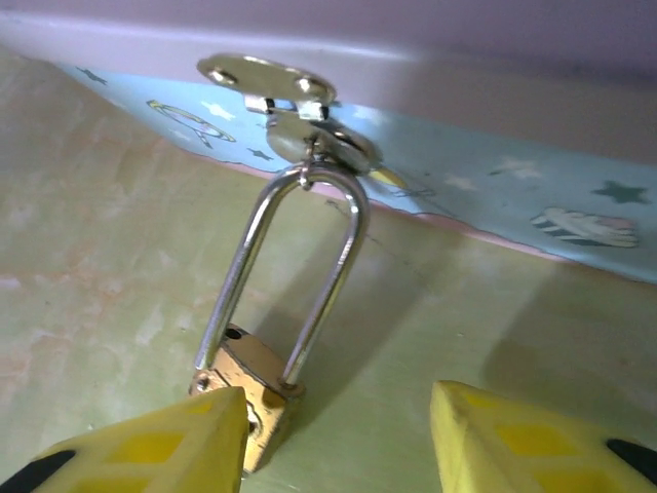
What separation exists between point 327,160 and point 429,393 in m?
0.064

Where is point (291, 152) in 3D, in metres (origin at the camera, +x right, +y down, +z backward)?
(-0.008, -0.020, -0.083)

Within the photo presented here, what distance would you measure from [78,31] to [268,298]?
0.265 ft

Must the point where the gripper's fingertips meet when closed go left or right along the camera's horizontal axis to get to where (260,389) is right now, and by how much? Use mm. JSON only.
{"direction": "left", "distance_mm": 20}

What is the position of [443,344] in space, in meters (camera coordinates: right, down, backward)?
(0.029, 0.025, -0.102)

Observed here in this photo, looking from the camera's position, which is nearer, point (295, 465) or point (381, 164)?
point (381, 164)

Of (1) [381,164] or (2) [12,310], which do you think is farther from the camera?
(2) [12,310]

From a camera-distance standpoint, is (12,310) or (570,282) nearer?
(570,282)

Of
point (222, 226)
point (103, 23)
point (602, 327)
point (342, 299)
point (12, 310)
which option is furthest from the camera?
point (12, 310)

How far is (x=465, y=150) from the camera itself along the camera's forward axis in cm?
6.1

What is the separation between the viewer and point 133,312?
5.53 inches

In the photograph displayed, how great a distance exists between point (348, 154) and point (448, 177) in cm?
1.9

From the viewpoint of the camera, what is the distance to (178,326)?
0.435 feet

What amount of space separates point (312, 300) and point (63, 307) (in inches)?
4.13

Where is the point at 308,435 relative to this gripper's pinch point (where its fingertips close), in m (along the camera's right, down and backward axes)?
(-0.008, 0.015, -0.016)

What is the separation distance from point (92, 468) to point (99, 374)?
9.2 centimetres

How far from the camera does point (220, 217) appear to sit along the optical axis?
0.137 metres

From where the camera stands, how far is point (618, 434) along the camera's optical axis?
0.067 metres

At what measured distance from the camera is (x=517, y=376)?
3.73 inches

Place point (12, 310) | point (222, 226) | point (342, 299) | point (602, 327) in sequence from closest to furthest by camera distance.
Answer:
point (602, 327), point (342, 299), point (222, 226), point (12, 310)

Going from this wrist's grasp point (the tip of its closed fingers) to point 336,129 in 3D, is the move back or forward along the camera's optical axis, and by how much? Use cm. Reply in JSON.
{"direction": "back", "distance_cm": 2.5}

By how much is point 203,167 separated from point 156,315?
55 mm

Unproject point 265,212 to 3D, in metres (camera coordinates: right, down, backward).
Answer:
(-0.013, -0.007, -0.079)

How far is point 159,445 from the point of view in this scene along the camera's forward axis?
7.2cm

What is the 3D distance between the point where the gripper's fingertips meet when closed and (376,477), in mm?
25

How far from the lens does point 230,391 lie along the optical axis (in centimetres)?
8.5

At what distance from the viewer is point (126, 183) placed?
0.157m
